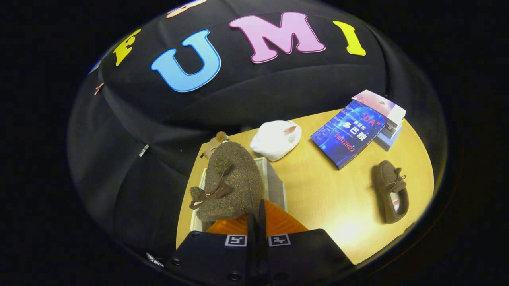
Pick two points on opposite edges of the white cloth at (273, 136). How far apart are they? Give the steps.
True size: about 13.7 cm
Endpoints: (259, 127), (292, 148)
Apparent size = sqrt((292 - 259)^2 + (148 - 127)^2) = 39 px
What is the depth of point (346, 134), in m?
0.362
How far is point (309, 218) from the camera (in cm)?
30.0
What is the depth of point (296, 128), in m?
0.442
